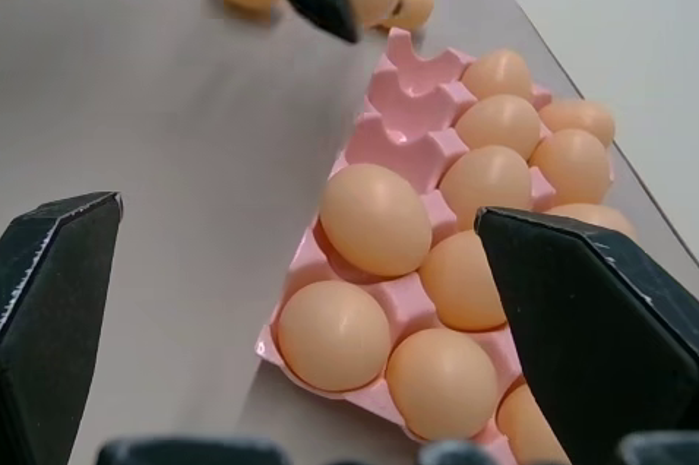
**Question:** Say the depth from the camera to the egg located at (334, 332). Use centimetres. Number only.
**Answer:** 19.8

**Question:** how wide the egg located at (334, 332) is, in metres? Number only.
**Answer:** 0.040

